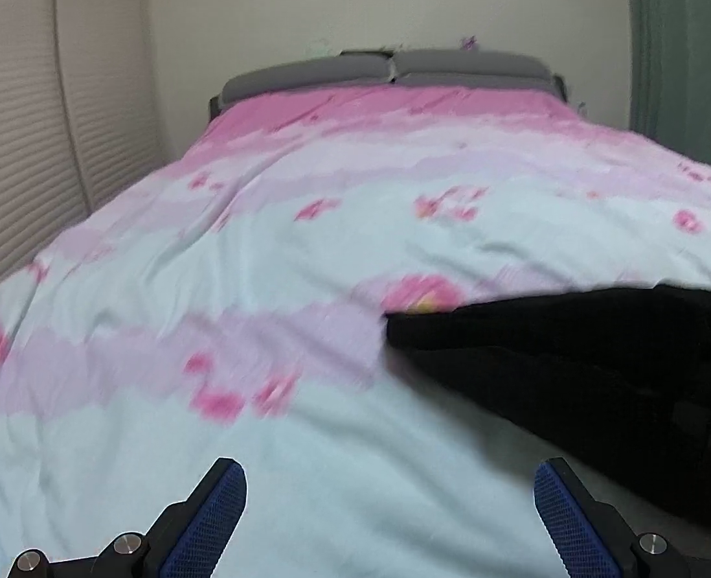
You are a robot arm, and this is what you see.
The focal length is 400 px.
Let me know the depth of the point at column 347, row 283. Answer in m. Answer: Close to 0.385 m.
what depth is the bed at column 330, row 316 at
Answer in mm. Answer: Close to 355 mm.
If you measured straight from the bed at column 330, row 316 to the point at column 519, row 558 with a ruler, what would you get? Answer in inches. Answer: ~9.8 in
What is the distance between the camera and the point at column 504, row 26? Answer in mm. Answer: Roughly 1894 mm.
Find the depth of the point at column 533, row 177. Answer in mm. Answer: The point at column 533, row 177 sits about 575 mm away.
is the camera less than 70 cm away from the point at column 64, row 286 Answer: Yes
